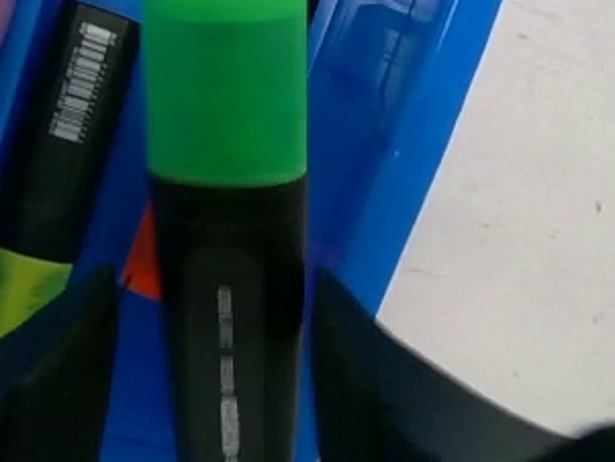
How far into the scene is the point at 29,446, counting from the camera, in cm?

Roughly 8.8 centimetres from the viewpoint.

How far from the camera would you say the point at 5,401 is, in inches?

3.3 inches.

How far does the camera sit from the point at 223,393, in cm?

Its depth is about 14.2 centimetres.

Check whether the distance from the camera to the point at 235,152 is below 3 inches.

no

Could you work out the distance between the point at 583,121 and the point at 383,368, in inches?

Roughly 8.1 inches in a straight line.

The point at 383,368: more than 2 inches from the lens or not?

yes

